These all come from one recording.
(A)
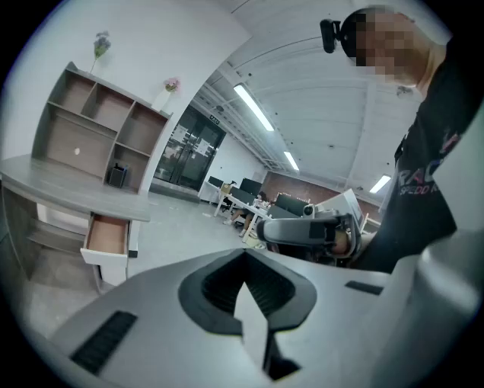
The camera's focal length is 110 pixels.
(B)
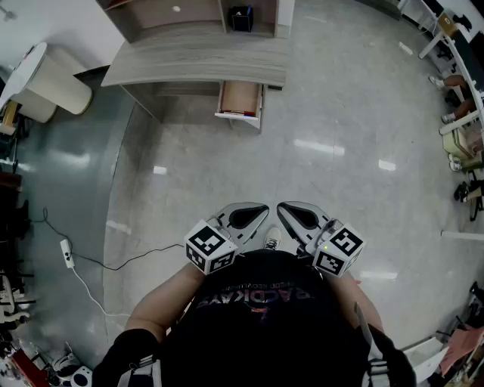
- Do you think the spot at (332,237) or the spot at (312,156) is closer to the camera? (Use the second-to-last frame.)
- The spot at (332,237) sits closer.
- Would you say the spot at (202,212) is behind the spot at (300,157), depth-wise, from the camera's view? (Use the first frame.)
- nope
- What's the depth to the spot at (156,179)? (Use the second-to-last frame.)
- Estimated at 2.74 m.
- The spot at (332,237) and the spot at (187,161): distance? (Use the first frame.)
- Looks like 3.72 m.
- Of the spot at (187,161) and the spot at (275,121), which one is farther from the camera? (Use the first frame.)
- Probably the spot at (187,161).
